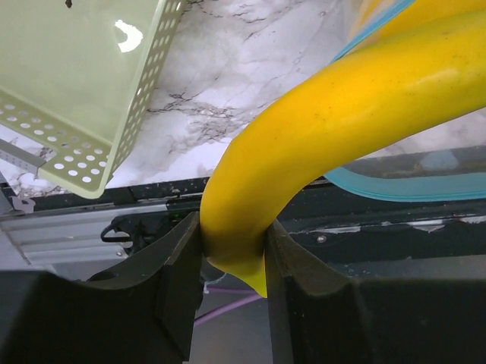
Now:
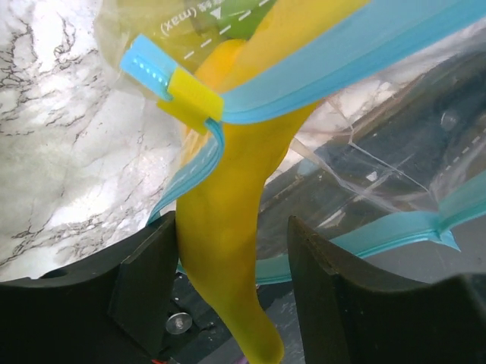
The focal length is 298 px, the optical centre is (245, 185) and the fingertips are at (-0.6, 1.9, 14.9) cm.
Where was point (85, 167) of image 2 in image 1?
[243, 64]
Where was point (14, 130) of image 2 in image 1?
[210, 9]
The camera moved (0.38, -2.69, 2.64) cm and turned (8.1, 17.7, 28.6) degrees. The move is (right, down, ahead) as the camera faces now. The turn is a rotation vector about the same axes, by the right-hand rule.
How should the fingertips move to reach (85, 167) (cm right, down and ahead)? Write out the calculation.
In image 1: (243, 64)
Lens distortion: small
Without the rotation = (243, 64) rotated by (-8.1, -17.7, -28.6) degrees = (103, 141)
Disparity in y = 141 - 167 = -26 px
Pixels from centre = 141 - 185 = -44 px
Depth = (focal length * move down - pixels from centre * move ahead) / disparity = (298 * (-2.69) - (-44) * 2.64) / (-26) = (-801.62 - (-116.16)) / (-26) = -685.46 / (-26) = 26.4 cm
Right of the camera = (x - centre x) * depth / focal length = (85 - 245) * 26.4 / 298 = -14.2 cm
Down from the camera = (y - centre y) * depth / focal length = (167 - 185) * 26.4 / 298 = -1.6 cm
Offset = (right, down, depth) - fingertips = (-14.2, -1.6, 26.4) - (-0.6, 1.9, 14.9) = (-13.6, -3.5, 11.5) cm
Between the fingers? no
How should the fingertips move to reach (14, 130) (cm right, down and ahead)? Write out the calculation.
In image 1: (210, 9)
Lens distortion: small, but the shift is too small to rely on once the turn is undone
Estimated depth: about 22.9 cm
Right of the camera: about -18.0 cm
Down from the camera: about -4.3 cm
Offset = (right, down, depth) - fingertips = (-18.0, -4.3, 22.9) - (-0.6, 1.9, 14.9) = (-17.4, -6.2, 8.0) cm
Between the fingers? no
